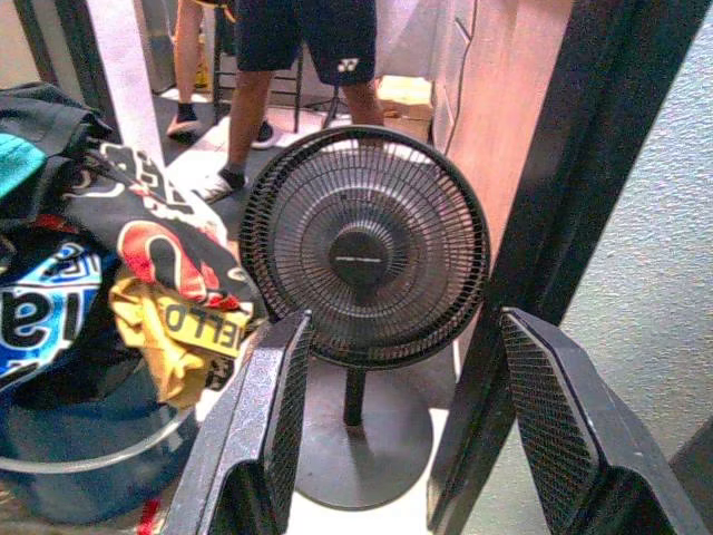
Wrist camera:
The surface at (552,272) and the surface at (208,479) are 35.9 centimeters apart.
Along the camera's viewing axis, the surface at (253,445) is 6.9 centimeters out.
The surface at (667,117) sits 27.5 centimeters from the camera.
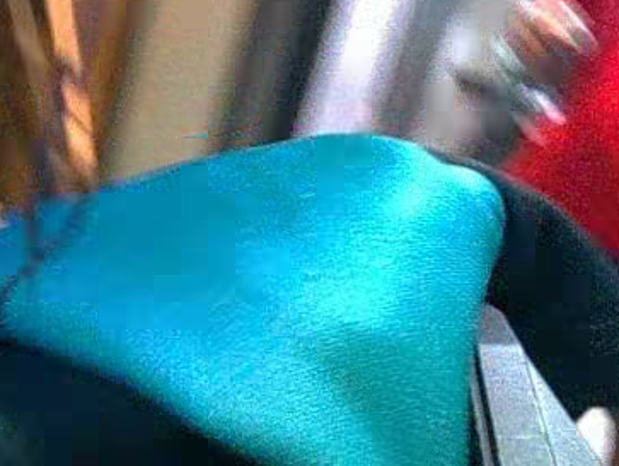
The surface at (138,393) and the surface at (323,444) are 2.1 centimeters apart.
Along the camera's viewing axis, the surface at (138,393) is 7.1 centimeters out.
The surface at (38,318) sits 7.7 centimeters from the camera.
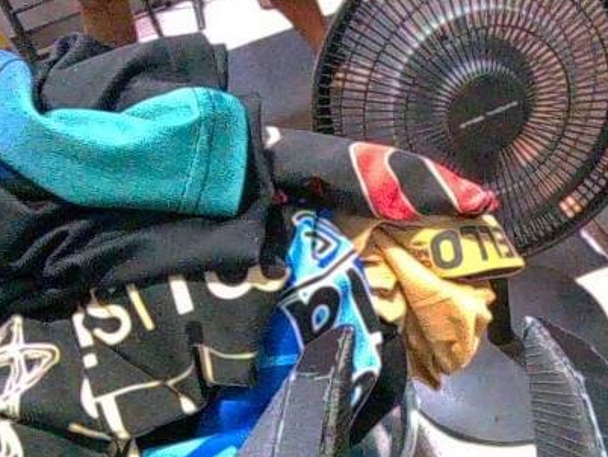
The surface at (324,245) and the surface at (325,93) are 29.5 centimeters apart.
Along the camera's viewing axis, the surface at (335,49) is 55.6 centimeters out.
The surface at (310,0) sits 139.5 centimeters from the camera.
